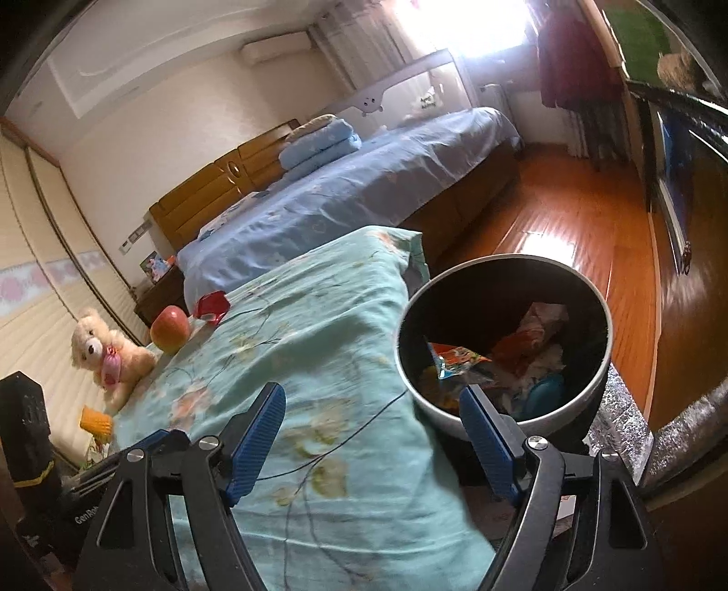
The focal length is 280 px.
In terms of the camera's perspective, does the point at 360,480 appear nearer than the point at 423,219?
Yes

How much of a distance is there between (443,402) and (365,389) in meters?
0.074

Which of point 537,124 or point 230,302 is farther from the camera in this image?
point 537,124

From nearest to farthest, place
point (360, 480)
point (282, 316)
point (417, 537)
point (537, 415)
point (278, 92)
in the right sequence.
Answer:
point (417, 537) → point (360, 480) → point (537, 415) → point (282, 316) → point (278, 92)

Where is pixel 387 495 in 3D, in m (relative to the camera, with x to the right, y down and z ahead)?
(0.010, 0.104, 0.135)

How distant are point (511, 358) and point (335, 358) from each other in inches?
8.02

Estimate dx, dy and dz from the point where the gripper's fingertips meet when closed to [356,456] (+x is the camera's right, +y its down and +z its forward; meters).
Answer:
(-0.009, 0.055, 0.032)

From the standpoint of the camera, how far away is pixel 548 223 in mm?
1030

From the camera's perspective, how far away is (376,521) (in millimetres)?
124

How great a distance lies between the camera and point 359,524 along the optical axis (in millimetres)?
125

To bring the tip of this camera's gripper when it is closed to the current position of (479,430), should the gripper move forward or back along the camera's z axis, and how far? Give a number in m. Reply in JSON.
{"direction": "back", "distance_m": 0.039}

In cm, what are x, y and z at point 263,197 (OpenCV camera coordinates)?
(-80.3, -87.1, 190.0)

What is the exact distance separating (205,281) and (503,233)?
45.18 inches

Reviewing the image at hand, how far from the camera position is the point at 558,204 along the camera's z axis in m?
1.100

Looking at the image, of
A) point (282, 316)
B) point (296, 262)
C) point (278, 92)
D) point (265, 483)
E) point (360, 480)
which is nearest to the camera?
point (360, 480)

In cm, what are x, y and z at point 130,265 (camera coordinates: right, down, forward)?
(-212.1, -41.8, 179.1)

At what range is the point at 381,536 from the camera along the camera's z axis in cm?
11.6

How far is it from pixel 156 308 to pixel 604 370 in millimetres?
2502

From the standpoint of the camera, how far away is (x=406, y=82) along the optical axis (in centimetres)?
146.3

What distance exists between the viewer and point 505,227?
1139 millimetres

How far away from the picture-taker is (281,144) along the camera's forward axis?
2.380m

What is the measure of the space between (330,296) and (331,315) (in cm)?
3.9

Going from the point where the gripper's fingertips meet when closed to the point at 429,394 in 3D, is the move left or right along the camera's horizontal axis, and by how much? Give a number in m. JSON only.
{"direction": "right", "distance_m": 0.050}

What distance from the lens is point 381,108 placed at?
5.758ft

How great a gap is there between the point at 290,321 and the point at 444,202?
0.896m

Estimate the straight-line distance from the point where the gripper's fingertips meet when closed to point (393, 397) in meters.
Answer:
0.066

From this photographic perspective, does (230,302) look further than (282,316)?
Yes
